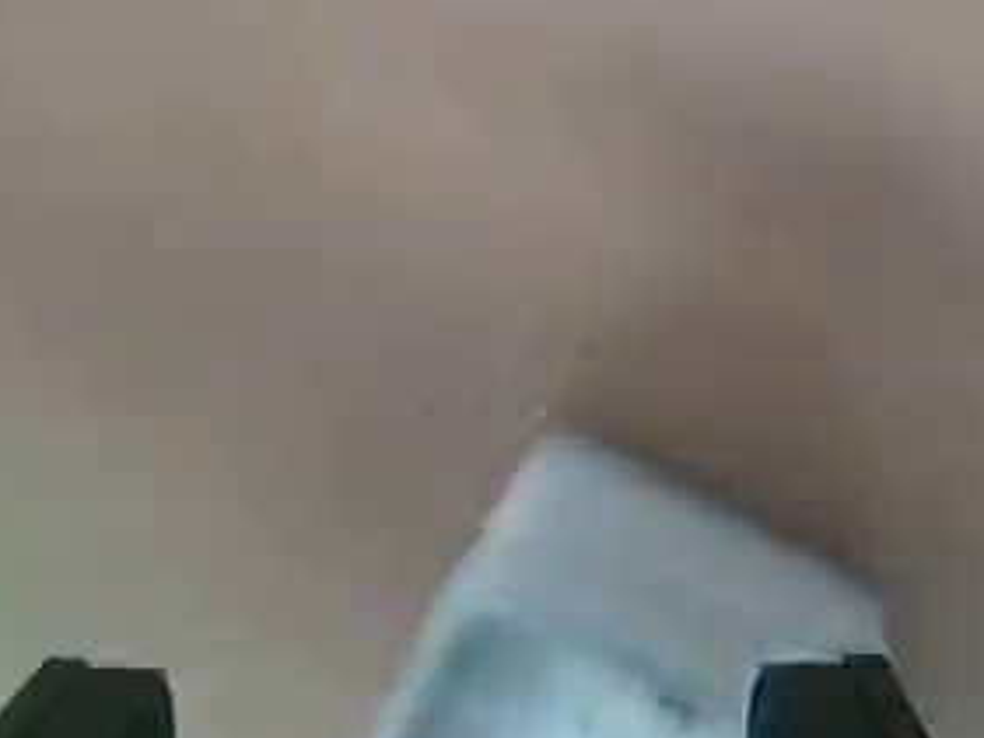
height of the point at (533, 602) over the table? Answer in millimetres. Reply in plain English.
Relative to the table, the height of the point at (533, 602) is 113 mm.
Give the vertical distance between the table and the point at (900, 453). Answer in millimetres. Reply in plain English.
Relative to the table, the height of the point at (900, 453) is 0 mm.
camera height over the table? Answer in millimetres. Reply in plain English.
The lens's height over the table is 439 mm.
